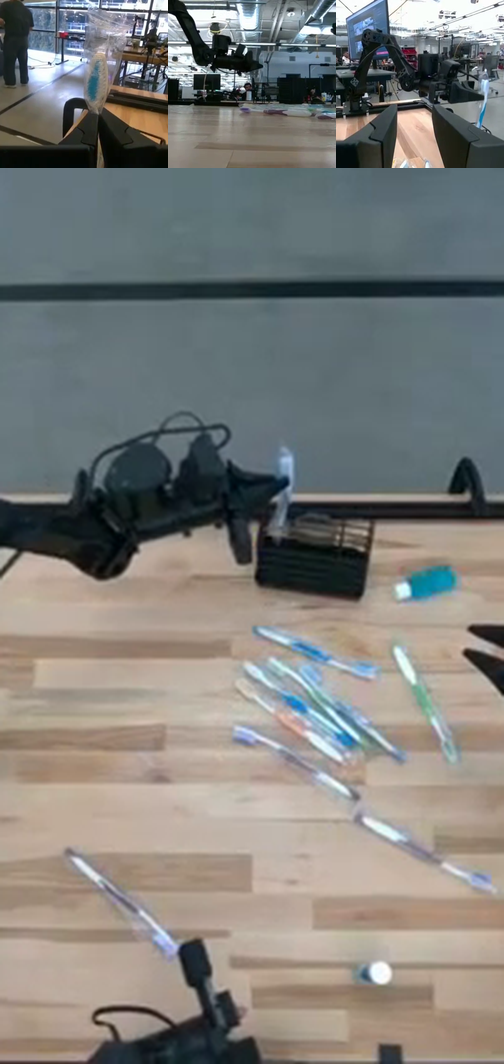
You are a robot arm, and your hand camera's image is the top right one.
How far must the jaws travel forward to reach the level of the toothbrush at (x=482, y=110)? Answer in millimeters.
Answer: 213 mm
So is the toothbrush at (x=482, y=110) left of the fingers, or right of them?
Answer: right
